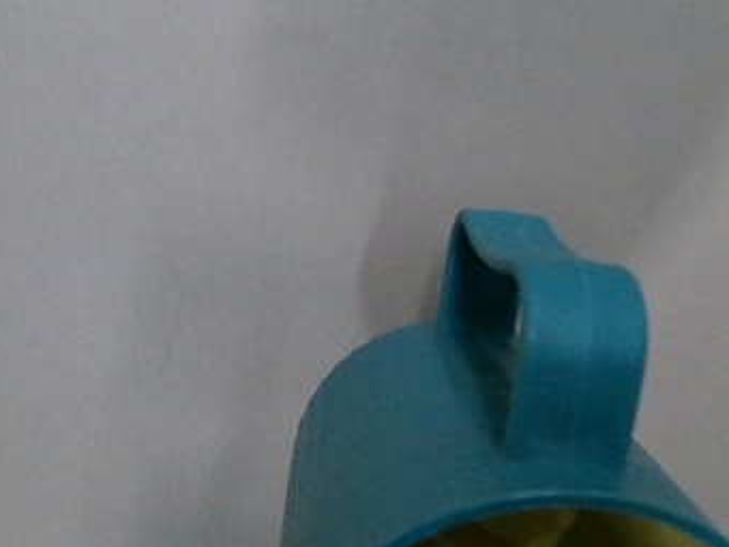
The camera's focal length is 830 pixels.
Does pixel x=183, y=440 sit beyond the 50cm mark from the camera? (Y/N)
N
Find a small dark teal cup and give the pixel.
x=549, y=530
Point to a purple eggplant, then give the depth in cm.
I can't answer that: there isn't a purple eggplant in the photo.
